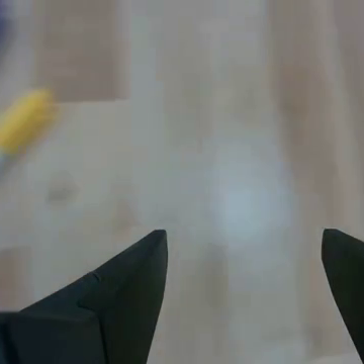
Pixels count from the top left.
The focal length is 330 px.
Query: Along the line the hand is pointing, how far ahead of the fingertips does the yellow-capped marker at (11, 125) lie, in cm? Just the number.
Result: 5.7
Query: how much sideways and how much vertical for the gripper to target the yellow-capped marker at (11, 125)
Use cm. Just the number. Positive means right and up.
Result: [-10.6, +2.7]
